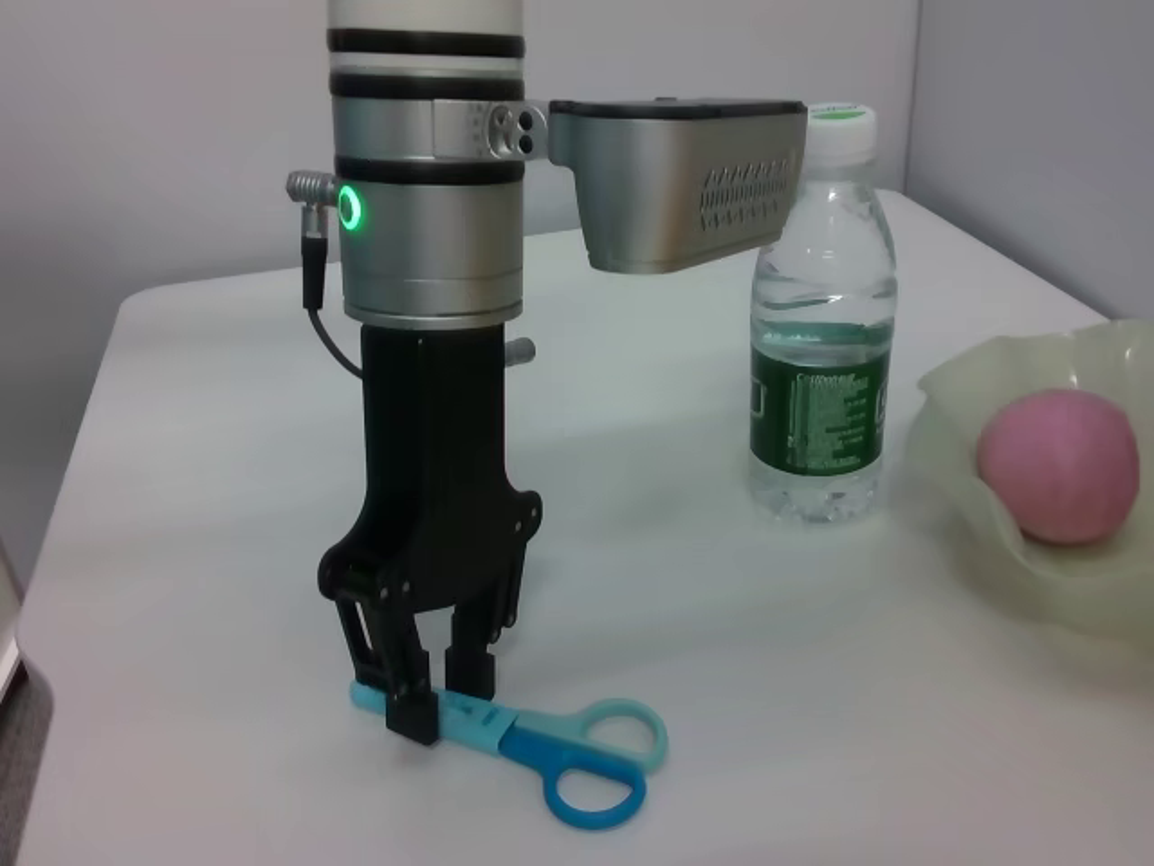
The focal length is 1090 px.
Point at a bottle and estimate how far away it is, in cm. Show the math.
Position in the image: (823, 352)
Opposite edges: (820, 522), (826, 107)
Apparent span = sqrt((826 - 820)**2 + (522 - 107)**2) = 415 px
True span ~ 18.0 cm
Distance = focal length * true span / apparent span = 1090 * 18.0 / 415 = 47.3 cm
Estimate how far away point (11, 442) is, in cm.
83.6
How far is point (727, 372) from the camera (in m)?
0.640
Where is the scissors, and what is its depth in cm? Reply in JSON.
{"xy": [549, 746], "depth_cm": 38.9}
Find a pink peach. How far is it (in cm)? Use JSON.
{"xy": [1066, 471], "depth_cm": 44.8}
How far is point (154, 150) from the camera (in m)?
0.762
